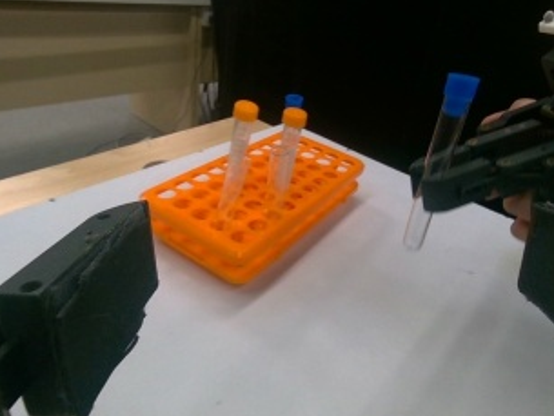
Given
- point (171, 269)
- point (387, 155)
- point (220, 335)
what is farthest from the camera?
point (387, 155)

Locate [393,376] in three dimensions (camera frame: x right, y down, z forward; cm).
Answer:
(8.7, 12.6, 28.7)

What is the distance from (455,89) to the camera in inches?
7.99

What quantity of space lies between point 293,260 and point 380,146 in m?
0.948

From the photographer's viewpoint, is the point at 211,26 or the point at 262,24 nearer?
the point at 262,24

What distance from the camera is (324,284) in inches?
14.19

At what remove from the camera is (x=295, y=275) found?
1.204ft

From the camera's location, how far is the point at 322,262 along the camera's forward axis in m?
0.386

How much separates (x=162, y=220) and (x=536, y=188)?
0.282 meters

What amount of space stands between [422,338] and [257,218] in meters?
0.173

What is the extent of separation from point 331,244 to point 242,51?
123.1 centimetres

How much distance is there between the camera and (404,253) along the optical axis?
16.28 inches

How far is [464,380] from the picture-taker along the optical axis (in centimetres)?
29.1

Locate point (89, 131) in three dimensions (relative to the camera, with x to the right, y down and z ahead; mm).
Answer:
(-924, -378, 1996)

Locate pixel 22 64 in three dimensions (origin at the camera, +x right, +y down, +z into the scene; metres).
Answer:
(-0.861, -0.488, 1.375)

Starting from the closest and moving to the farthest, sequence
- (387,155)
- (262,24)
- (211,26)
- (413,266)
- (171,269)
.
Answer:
(171,269), (413,266), (387,155), (262,24), (211,26)

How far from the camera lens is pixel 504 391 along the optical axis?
11.27 inches

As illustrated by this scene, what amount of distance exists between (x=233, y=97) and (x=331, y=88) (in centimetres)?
41.1

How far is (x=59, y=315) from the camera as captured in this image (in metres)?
0.062

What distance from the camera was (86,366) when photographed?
6.9 centimetres

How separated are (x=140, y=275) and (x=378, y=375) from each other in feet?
0.825

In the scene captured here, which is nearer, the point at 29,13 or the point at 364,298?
the point at 364,298

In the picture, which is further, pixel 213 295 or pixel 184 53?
pixel 184 53
